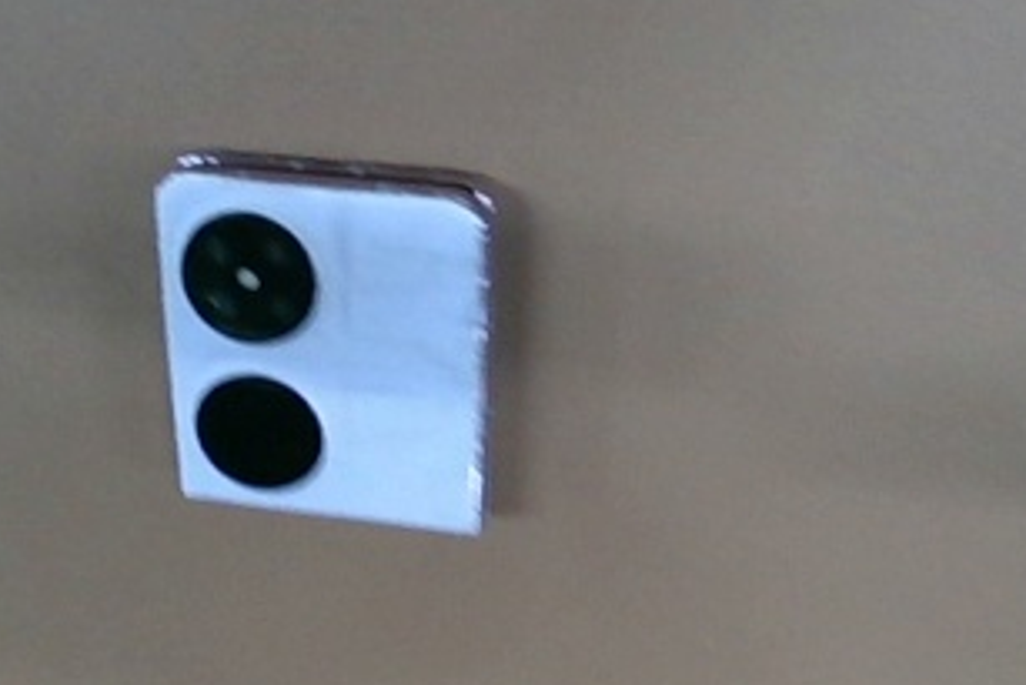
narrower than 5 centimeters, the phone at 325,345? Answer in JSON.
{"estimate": false}
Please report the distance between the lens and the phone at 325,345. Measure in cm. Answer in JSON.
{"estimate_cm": 28.6}
